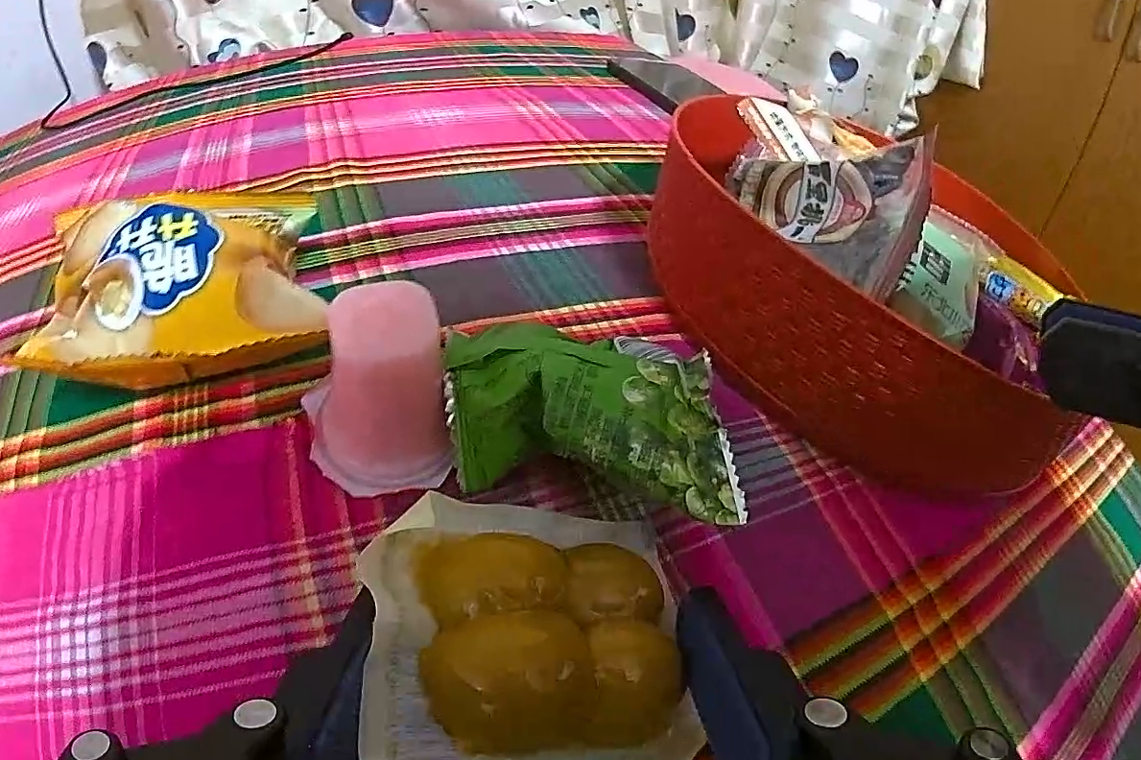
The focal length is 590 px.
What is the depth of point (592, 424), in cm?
12.2
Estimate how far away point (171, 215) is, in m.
0.13
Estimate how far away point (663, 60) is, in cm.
48.3
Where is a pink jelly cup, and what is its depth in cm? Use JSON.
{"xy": [380, 407], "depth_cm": 13.0}
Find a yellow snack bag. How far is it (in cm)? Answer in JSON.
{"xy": [172, 286], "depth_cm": 12.8}
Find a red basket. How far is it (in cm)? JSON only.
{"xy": [827, 360], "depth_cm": 15.0}
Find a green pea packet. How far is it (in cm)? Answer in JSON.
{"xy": [620, 407], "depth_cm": 12.2}
